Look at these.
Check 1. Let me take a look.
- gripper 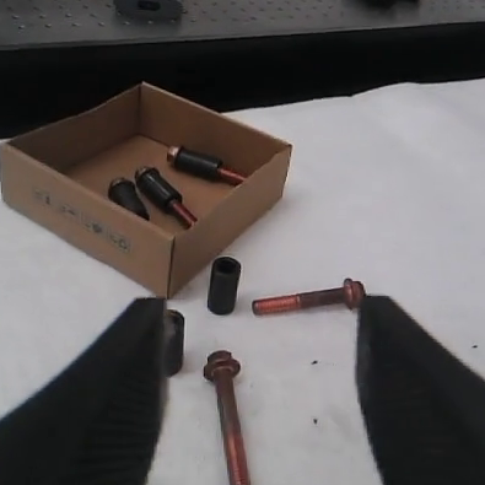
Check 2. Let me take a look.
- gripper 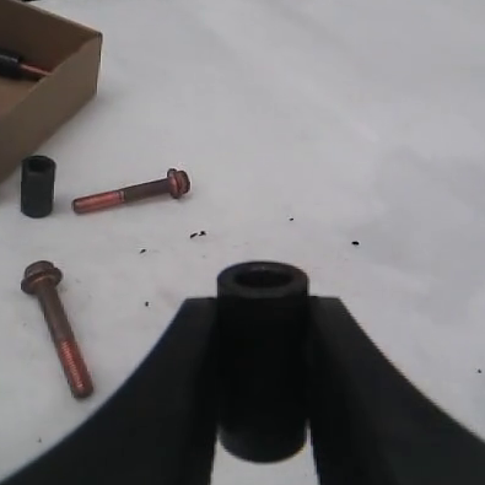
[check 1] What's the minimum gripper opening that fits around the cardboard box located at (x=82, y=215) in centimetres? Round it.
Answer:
16 cm.
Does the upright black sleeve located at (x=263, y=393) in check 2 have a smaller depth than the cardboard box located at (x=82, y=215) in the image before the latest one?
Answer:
Yes.
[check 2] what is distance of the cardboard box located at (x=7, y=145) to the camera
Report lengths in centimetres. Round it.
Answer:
35 cm.
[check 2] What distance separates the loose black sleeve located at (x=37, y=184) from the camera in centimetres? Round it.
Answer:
33 cm.
